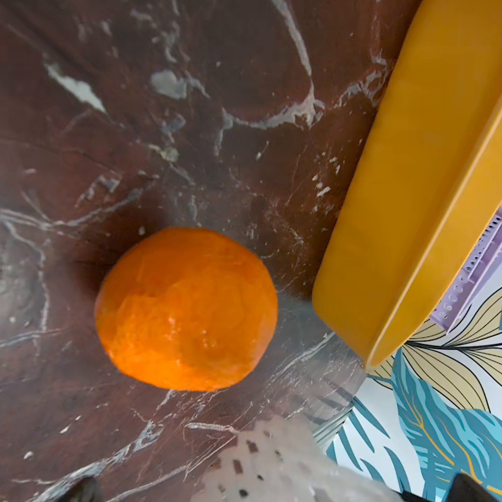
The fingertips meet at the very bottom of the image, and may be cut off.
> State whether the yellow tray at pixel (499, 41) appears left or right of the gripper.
Right
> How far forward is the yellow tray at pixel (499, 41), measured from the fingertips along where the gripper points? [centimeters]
11.8 centimeters
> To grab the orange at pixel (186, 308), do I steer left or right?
Left
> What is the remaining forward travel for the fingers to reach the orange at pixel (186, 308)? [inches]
1.2 inches
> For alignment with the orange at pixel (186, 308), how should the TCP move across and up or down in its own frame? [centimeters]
Left: 2.7 centimeters; up: 3.6 centimeters
